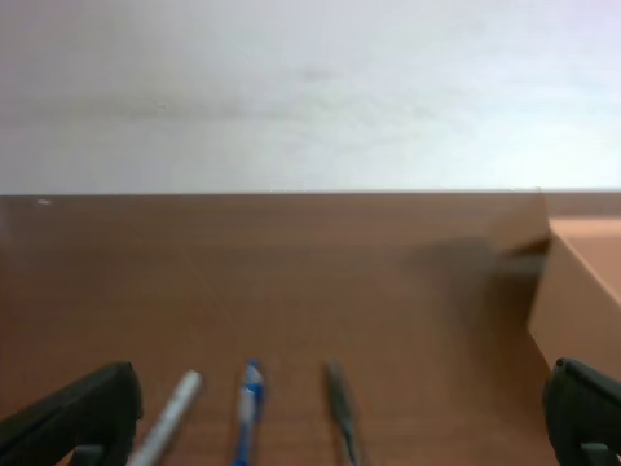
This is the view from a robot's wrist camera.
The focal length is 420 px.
- tool tip to the blue pen: 24 centimeters
- tool tip to the white marker: 25 centimeters
